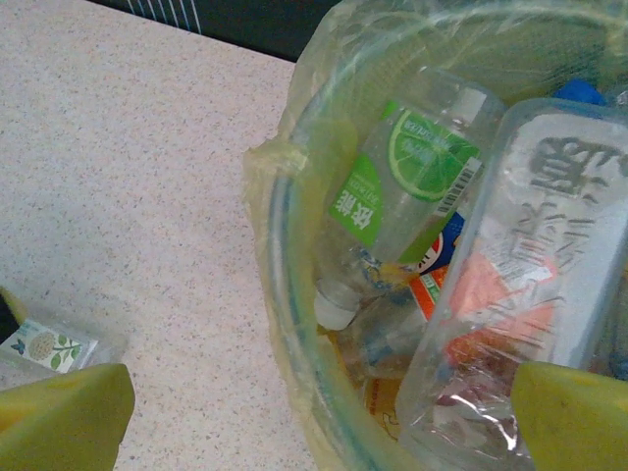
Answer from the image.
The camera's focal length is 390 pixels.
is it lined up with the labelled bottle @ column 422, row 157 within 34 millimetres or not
nope
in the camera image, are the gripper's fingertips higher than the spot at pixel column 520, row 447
Yep.
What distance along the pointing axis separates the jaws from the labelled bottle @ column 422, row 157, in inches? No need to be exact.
Approximately 5 inches.
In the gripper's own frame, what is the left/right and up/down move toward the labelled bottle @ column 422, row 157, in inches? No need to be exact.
2 inches right, then 1 inch up.
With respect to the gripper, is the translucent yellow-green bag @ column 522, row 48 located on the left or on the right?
Right!
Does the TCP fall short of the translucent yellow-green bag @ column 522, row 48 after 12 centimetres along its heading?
yep
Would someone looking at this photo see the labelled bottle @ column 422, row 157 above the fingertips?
Yep.
